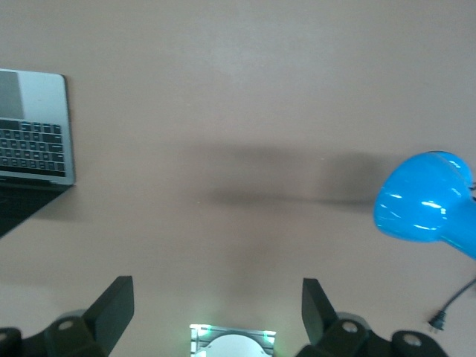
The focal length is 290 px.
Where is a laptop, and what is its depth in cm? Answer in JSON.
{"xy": [36, 134], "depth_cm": 54.6}
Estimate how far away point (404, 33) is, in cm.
47.0
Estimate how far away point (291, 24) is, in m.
0.475
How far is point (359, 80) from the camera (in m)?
0.496
